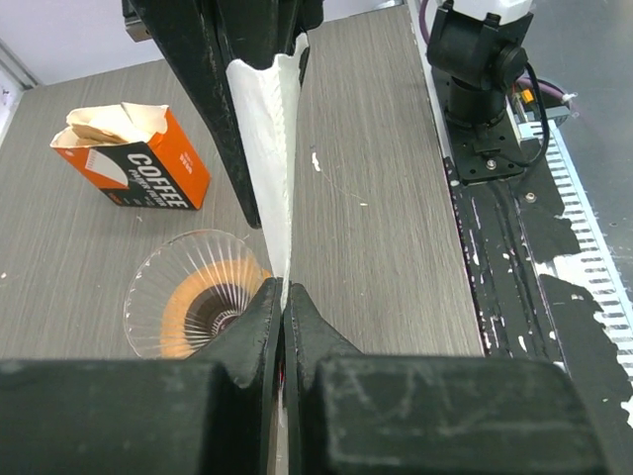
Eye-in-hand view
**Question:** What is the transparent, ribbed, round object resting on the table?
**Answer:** It is a clear, cone-shaped coffee dripper with a brown ring.

**Question:** Need depth of the desk @ (372, 228) from the camera. [cm] Leave out the unit.
**Answer:** 49.1

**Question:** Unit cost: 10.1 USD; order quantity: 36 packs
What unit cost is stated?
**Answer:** 10.1 USD

**Question:** Find the distance between pixel (69, 24) and the camera. [cm] Leave out the unit.
**Answer:** 71.3

**Question:** Distance of the dripper @ (165, 297) from the lens in cm? Leave out the unit.
**Answer:** 30.5

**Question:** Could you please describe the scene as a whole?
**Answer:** A grey-brown, wood-grained tabletop is viewed from a gripper whose dark fingers are at the bottom of the image. An open orange and black box and a clear ribbed vessel rest on the surface, while a thin white item is held between dark gripper fingers. Robotic equipment with cables stands along the right side, beside a worn black and white strip.

**Question:** What's the distance to the coffee filter @ (274, 148) from the camera position in cm? Leave out the unit.
**Answer:** 13.2

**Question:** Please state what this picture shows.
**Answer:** The picture shows black gripper fingers holding a thin white item above a wooden-looking surface, with coffee-making items nearby.

